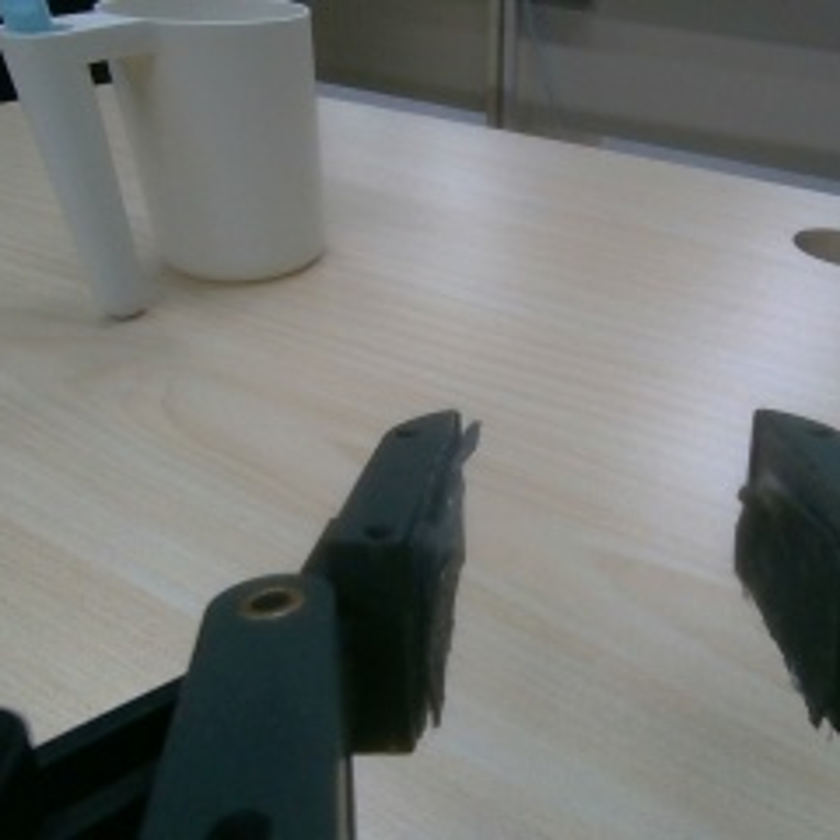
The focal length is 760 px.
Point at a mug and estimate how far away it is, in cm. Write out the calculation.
Location: (211, 57)
Endpoints: (50, 177), (313, 103)
Apparent span = √((313 - 50)² + (177 - 103)²) = 273 px
Real span ≈ 9.5 cm
Distance from the camera = focal length · real span / apparent span = 760 · 9.5 / 273 = 26.4 cm
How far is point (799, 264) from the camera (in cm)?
35.4
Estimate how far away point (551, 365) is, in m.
0.271
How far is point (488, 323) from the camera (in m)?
0.293
